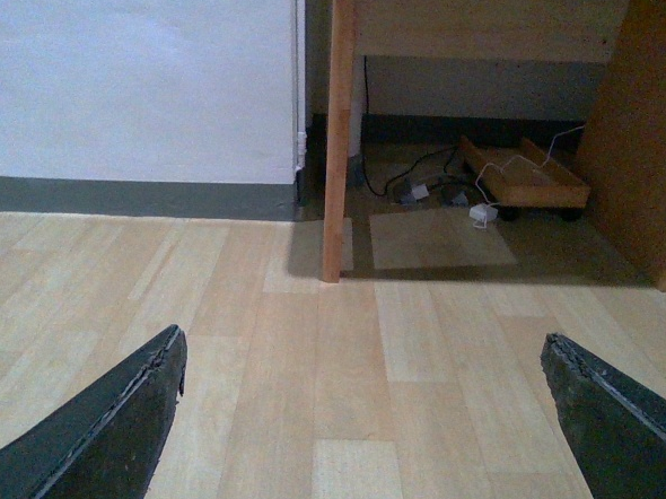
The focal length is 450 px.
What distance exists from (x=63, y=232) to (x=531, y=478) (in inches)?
46.60

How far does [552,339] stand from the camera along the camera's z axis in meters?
0.098

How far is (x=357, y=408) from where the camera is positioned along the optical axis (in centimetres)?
72.2

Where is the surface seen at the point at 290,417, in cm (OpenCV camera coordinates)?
(-6.7, 26.3, 70.2)

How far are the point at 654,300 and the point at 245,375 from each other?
2.877ft

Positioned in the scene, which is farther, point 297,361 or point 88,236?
point 88,236

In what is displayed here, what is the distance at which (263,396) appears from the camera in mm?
735

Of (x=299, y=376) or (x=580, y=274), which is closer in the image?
(x=299, y=376)

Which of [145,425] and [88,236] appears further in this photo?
[88,236]

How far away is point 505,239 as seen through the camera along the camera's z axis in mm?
1185

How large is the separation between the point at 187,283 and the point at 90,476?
965 millimetres

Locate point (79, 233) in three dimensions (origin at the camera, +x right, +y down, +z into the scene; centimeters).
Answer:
(-67.0, -4.3, 116.9)

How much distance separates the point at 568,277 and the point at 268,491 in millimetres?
821

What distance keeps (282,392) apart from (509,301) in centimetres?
52.4

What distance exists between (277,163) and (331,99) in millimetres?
415

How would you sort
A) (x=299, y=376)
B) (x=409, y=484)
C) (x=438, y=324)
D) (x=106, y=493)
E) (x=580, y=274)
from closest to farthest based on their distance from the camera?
(x=106, y=493) < (x=409, y=484) < (x=299, y=376) < (x=438, y=324) < (x=580, y=274)

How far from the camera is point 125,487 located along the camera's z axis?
0.076m

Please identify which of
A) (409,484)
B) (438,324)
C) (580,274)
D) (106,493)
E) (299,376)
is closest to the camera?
(106,493)

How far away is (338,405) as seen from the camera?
2.383 ft

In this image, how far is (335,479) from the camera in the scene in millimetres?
617

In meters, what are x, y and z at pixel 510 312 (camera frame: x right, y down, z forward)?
(0.368, 0.130, 0.938)

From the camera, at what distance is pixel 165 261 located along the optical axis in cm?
106.3

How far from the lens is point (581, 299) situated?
0.978 meters
